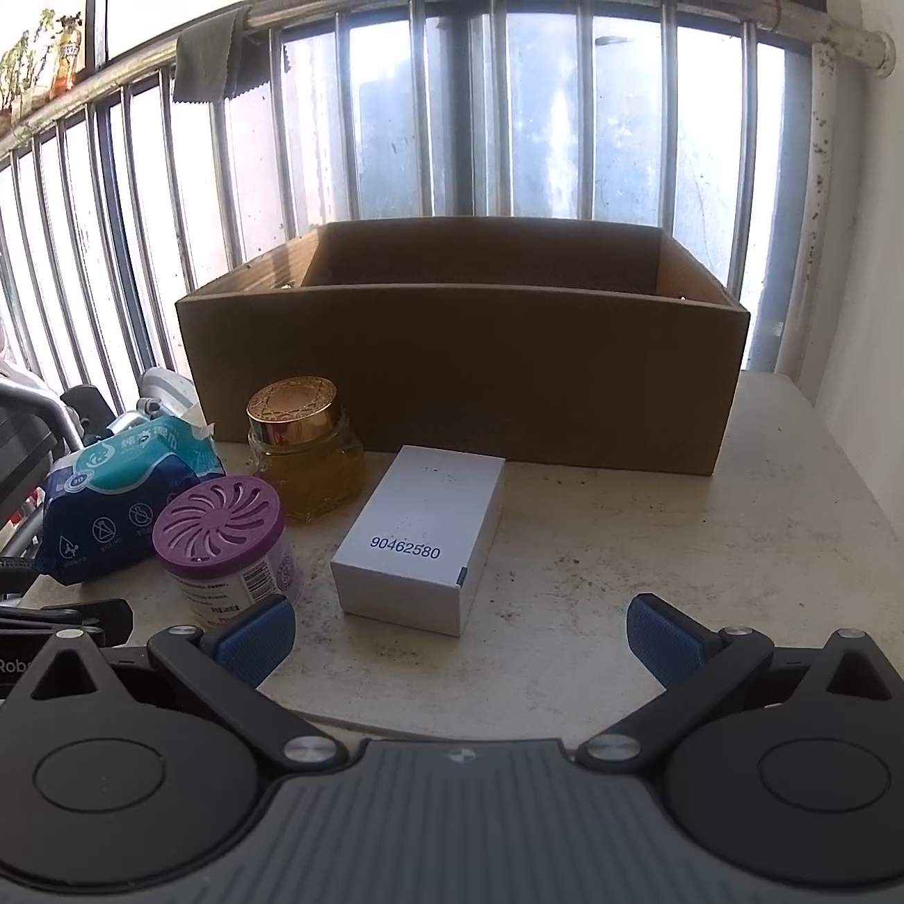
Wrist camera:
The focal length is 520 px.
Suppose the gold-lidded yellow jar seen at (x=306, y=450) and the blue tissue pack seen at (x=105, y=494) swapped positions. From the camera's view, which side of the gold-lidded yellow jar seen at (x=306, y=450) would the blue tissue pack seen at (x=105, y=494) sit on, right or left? Right.
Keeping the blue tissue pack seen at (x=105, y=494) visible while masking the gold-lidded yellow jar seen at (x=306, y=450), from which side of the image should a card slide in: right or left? Right.
